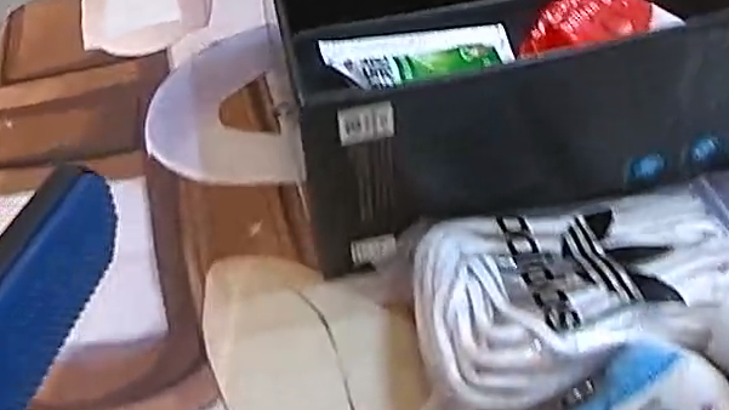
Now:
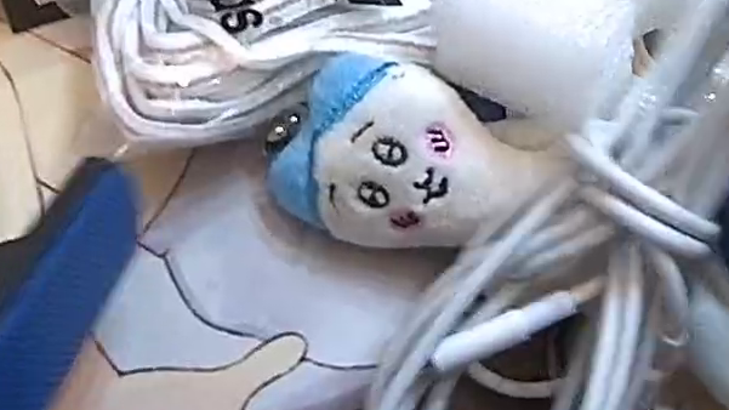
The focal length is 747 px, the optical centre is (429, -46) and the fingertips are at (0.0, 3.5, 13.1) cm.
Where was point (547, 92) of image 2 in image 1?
out of view
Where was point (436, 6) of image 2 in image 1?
[720, 313]
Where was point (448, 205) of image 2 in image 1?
out of view
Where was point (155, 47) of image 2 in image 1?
[487, 335]
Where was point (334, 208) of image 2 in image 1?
out of view
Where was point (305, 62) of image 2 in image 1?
[607, 349]
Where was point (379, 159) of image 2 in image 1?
out of view
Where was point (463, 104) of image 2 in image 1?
[727, 384]
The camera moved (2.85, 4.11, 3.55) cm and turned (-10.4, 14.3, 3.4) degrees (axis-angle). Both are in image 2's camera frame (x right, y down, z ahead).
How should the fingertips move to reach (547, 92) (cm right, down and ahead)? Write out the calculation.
Same point in image 1: out of view, so can't triangulate
Depth by eye ≈ 13.0 cm
Right of the camera = (x - centre x) * depth / focal length = (547 - 429) * 13.0 / 747 = 2.1 cm
Down from the camera = (y - centre y) * depth / focal length = (92 - (-46)) * 13.0 / 747 = 2.4 cm
From the fingertips = (right, down, depth) - fingertips = (2.1, 2.4, 13.0) - (0.0, 3.5, 13.1) = (2.1, -1.1, -0.1) cm
Would the fingertips close on that exact spot? maybe
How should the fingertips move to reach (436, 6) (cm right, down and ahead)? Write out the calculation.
Same point in image 1: (720, 313)
Lens distortion: too large to triangulate
Depth by eye ≈ 13.7 cm
Right of the camera = (x - centre x) * depth / focal length = (436 - 429) * 13.7 / 747 = 0.1 cm
Down from the camera = (y - centre y) * depth / focal length = (6 - (-46)) * 13.7 / 747 = 1.0 cm
From the fingertips = (right, down, depth) - fingertips = (0.1, 1.0, 13.7) - (0.0, 3.5, 13.1) = (0.1, -2.5, 0.6) cm
Would the fingertips close on that exact spot? no
